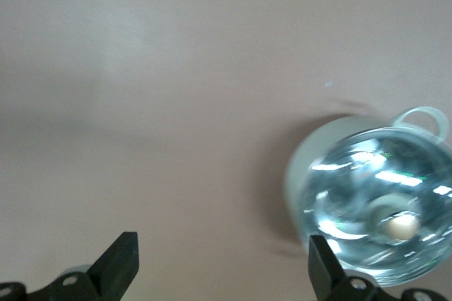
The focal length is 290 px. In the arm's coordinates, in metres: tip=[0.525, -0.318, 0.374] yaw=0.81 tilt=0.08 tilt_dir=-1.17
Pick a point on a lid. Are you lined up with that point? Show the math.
Lid: pixel (387, 196)
Where the gripper would land: (242, 141)
Offset right in the picture ≈ 0.218 m
Offset up in the picture ≈ -0.069 m
Picture right, in the arm's axes = (cos(yaw), sin(yaw)) = (cos(0.81), sin(0.81)) = (0.689, 0.724)
Picture up, in the arm's axes = (-sin(yaw), cos(yaw)) = (-0.724, 0.689)
Move = offset right × picture right + offset up × picture up = 0.218 × (0.689, 0.724) + (-0.069) × (-0.724, 0.689) = (0.200, 0.110) m
New position = tip + move = (0.525, -0.318) + (0.200, 0.110) = (0.725, -0.208) m
Length of the move = √(0.200² + 0.110²) = 0.228 m
Lined up (within 0.02 m)? 0.228 ≥ 0.02, so no
